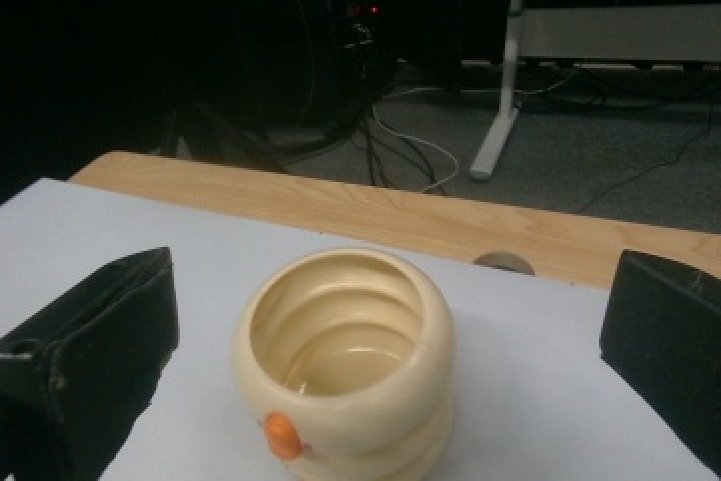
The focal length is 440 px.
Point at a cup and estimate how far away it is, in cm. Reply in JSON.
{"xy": [343, 347], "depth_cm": 25.8}
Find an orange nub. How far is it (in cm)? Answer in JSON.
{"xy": [281, 431], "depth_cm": 16.8}
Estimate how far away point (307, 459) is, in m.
0.18
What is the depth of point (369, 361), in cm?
25.7
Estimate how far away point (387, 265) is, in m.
0.21
